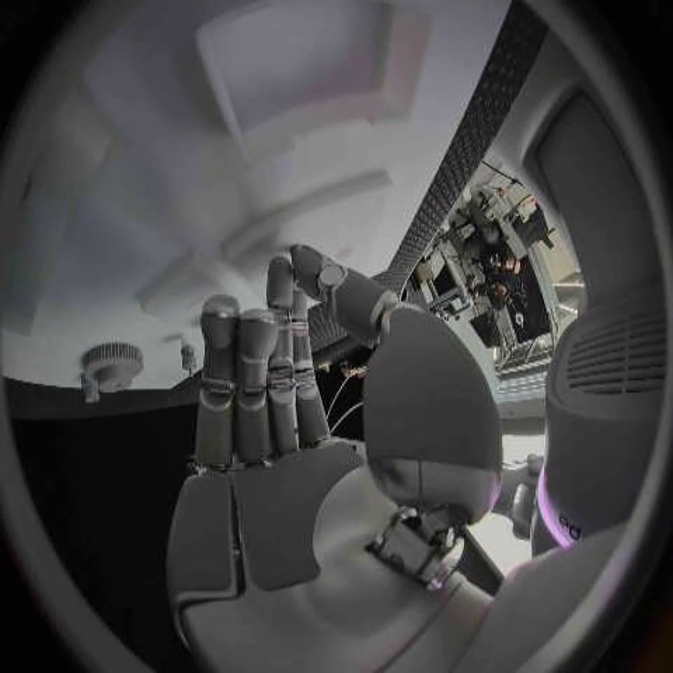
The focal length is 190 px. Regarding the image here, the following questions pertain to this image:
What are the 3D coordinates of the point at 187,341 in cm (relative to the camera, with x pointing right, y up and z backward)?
(-14.9, -0.6, -15.7)

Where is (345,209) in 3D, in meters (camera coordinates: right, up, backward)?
(0.008, 0.066, -0.115)

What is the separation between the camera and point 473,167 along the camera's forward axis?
0.12 meters

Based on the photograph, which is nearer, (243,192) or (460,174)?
(243,192)

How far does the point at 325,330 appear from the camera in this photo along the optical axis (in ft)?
1.40

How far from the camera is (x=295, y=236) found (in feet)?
0.38

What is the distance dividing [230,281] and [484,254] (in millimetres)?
2599

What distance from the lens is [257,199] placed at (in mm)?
83

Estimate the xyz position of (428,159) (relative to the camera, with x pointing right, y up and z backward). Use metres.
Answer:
(0.067, 0.098, -0.100)

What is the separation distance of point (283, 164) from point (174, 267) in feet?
0.25

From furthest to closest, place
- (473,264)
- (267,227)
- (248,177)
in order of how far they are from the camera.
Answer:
(473,264)
(267,227)
(248,177)

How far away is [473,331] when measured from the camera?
247.9 centimetres

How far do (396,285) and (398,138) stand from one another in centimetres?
31.7

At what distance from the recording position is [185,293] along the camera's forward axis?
0.348 feet

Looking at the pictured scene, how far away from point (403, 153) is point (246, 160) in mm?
90

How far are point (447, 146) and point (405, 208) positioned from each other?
2.29 inches

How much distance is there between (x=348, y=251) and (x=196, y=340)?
0.17 m

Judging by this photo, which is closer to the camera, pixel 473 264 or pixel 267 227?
pixel 267 227

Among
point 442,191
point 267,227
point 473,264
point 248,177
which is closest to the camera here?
point 248,177

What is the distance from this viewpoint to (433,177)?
0.12 meters

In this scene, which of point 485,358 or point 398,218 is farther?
point 485,358

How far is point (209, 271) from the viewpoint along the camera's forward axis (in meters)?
0.10

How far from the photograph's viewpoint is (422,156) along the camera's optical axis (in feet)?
0.32
